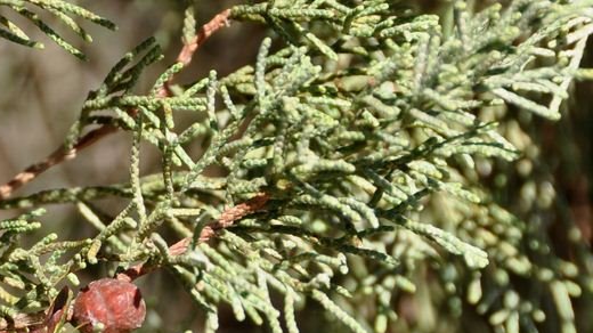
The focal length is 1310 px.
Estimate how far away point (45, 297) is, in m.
0.181
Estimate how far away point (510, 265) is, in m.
0.233
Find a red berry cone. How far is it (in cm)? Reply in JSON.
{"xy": [108, 308], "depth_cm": 17.2}
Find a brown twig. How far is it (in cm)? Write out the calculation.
Location: (205, 233)
Opposite edges: (120, 278), (268, 196)
Size in pixels = sqrt((268 - 120)**2 + (278 - 196)**2) = 169 px
True size ~ 2.3 cm
Distance from the camera = focal length * true size / size in pixels = 1310 * 2.3 / 169 = 17.8 cm
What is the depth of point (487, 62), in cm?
16.6
